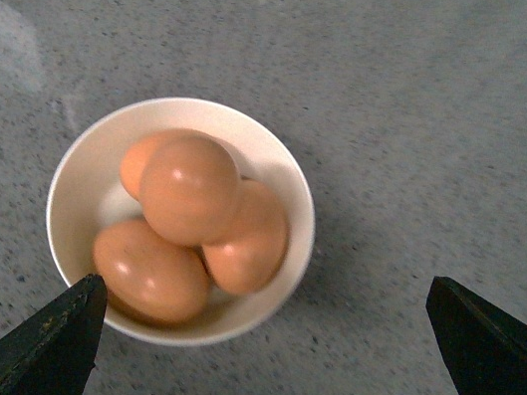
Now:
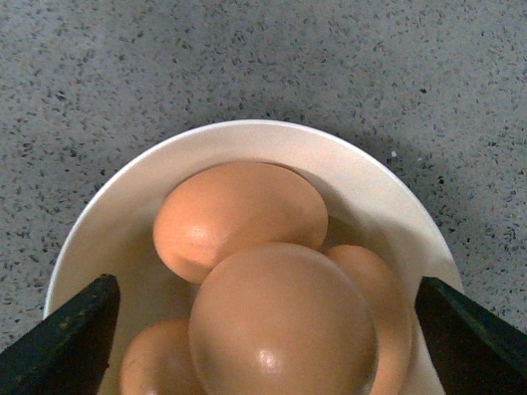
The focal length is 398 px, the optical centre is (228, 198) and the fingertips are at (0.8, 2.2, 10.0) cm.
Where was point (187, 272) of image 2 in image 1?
[135, 186]
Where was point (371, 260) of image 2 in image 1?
[258, 186]
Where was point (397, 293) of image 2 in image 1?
[276, 204]
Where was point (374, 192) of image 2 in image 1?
[258, 145]
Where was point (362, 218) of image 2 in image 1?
[255, 167]
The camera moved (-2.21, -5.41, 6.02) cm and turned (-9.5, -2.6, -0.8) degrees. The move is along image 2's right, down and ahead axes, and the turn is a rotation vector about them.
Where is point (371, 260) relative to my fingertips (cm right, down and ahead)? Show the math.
In image 1: (258, 186)
Lens distortion: small
Without the rotation = (258, 186) rotated by (9.5, 2.6, 0.8) degrees = (278, 119)
Parallax in y = 119 - 260 = -141 px
Pixels from centre = 119 - 198 = -79 px
Depth = (focal length * move down - pixels from centre * move ahead) / parallax = (398 * (-5.41) - (-79) * 6.02) / (-141) = (-2153.18 - (-475.58)) / (-141) = -1677.6 / (-141) = 11.9 cm
Right of the camera = (x - centre x) * depth / focal length = (371 - 228) * 11.9 / 398 = 4.3 cm
Down from the camera = (y - centre y) * depth / focal length = (260 - 198) * 11.9 / 398 = 1.9 cm
From the fingertips = (right, down, depth) - fingertips = (4.3, 1.9, 11.9) - (0.8, 2.2, 10.0) = (3.5, -0.3, 1.9) cm
Between the fingers? no
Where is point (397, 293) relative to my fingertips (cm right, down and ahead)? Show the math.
In image 1: (276, 204)
Lens distortion: small
Without the rotation = (276, 204) rotated by (9.5, 2.6, 0.8) degrees = (296, 138)
Parallax in y = 138 - 293 = -155 px
Pixels from centre = 138 - 198 = -60 px
Depth = (focal length * move down - pixels from centre * move ahead) / parallax = (398 * (-5.41) - (-60) * 6.02) / (-155) = (-2153.18 - (-361.2)) / (-155) = -1791.98 / (-155) = 11.6 cm
Right of the camera = (x - centre x) * depth / focal length = (397 - 228) * 11.6 / 398 = 4.9 cm
Down from the camera = (y - centre y) * depth / focal length = (293 - 198) * 11.6 / 398 = 2.8 cm
From the fingertips = (right, down, depth) - fingertips = (4.9, 2.8, 11.6) - (0.8, 2.2, 10.0) = (4.1, 0.6, 1.6) cm
Between the fingers? maybe
